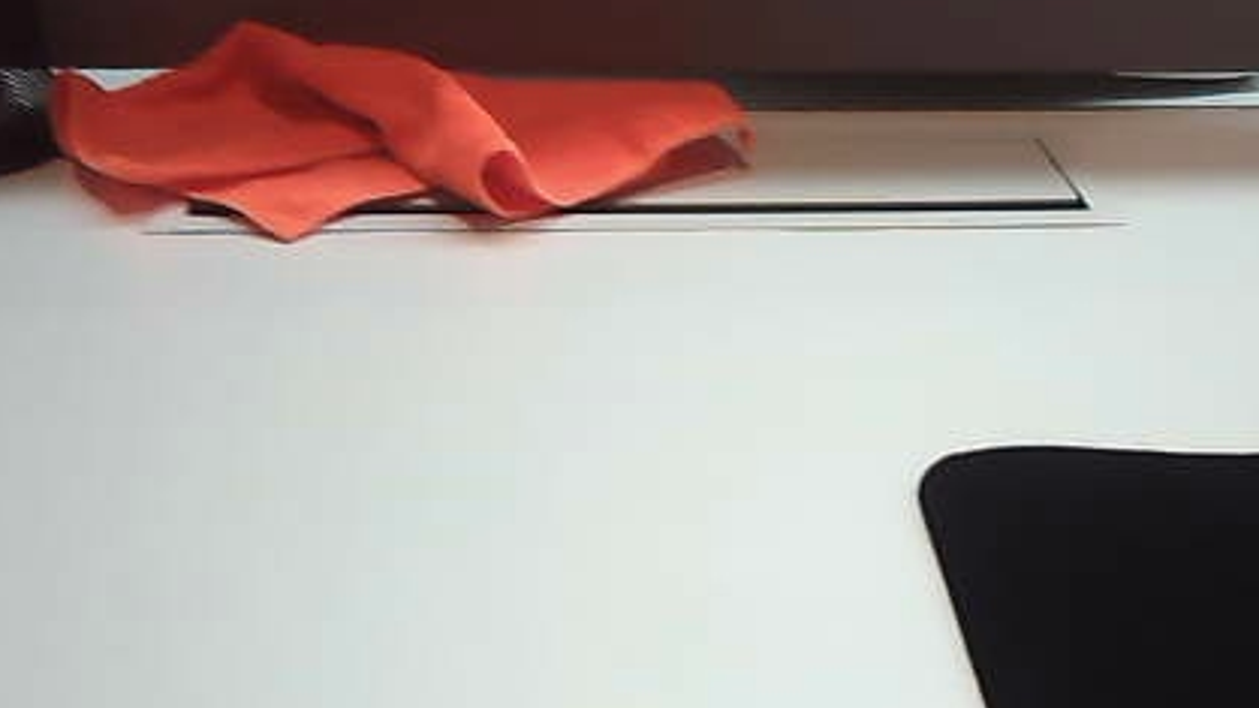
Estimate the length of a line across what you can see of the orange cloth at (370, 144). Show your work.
Physical span ~ 25.2 cm
Edge pixels: (52, 102), (640, 180)
Span in pixels = sqrt((640 - 52)**2 + (180 - 102)**2) = 593 px
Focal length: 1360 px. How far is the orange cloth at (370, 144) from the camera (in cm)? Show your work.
Distance = focal length * physical span / span in pixels = 1360 * 25.2 / 593 = 57.8 cm
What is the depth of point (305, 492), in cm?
39.2
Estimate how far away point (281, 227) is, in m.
0.535
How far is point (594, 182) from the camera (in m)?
0.574
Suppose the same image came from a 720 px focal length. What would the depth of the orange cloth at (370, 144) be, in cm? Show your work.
Distance = focal length * physical span / span in pixels = 720 * 25.2 / 593 = 30.6 cm
